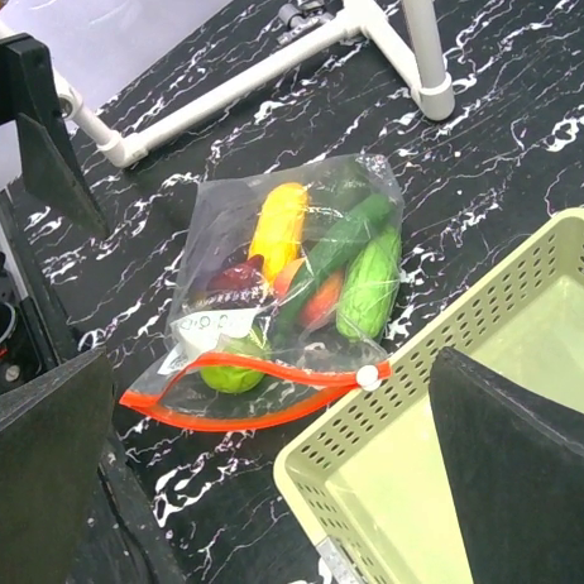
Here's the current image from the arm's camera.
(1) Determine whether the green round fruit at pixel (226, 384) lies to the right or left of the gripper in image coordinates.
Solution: left
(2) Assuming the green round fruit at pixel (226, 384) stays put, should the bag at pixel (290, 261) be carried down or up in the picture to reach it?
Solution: down
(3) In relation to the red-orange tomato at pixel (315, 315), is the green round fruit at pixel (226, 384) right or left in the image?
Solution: left
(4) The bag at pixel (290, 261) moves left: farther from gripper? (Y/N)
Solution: N
